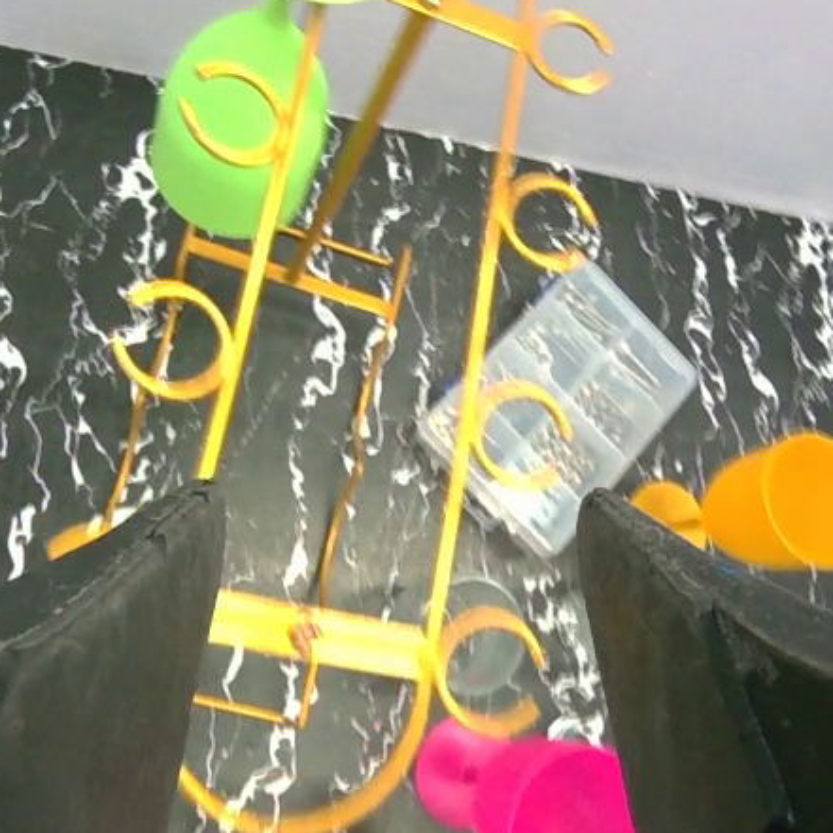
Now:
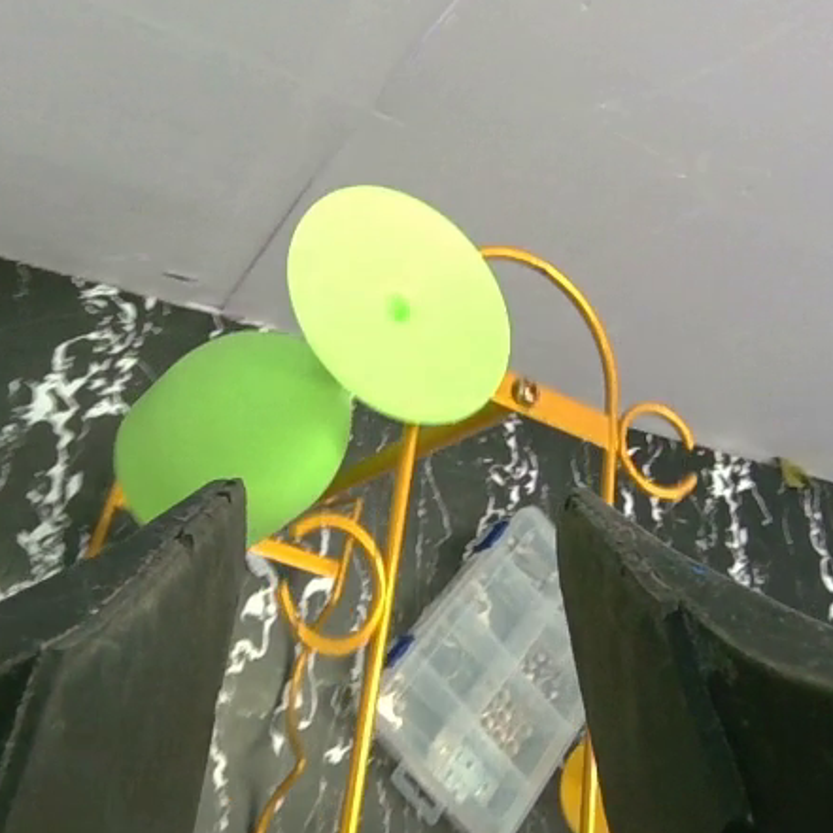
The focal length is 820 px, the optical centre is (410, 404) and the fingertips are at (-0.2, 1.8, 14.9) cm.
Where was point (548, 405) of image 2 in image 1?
[455, 10]
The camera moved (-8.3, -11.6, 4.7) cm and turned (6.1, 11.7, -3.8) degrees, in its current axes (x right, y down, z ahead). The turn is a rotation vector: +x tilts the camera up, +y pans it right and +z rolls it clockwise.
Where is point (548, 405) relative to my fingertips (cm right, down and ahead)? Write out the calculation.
Same point in image 1: (455, 10)
Lens distortion: small
With the camera's turn undone = (455, 10) rotated by (-6.1, -11.7, 3.8) degrees = (311, 109)
Shift in y = 109 − 405 = -296 px
Pixels from centre = 109 − 404 = -295 px
Depth = (focal length × move down − pixels from centre × move ahead) / shift = (820 × (-11.6) − (-295) × 4.7) / (-296) = (-9512 − (-1386.5)) / (-296) = -8125.5 / (-296) = 27.5 cm
Right of the camera = (x − centre x) × depth / focal length = (548 − 410) × 27.5 / 820 = 4.6 cm
Down from the camera = (y − centre y) × depth / focal length = (405 − 404) × 27.5 / 820 = 0.0 cm
Offset = (right, down, depth) − fingertips = (4.6, 0.0, 27.5) − (-0.2, 1.8, 14.9) = (4.8, -1.8, 12.6) cm
If I closed now, would that point be between the fingertips? no
